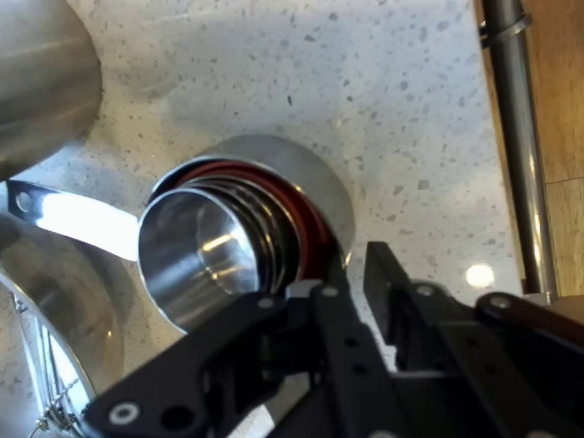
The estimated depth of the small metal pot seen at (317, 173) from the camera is 0.186 m.
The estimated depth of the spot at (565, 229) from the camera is 1.073 m.
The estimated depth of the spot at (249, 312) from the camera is 0.114 m.
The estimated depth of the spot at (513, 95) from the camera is 0.234 m.
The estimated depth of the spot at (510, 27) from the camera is 0.217 m.
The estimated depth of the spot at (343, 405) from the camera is 0.076 m.
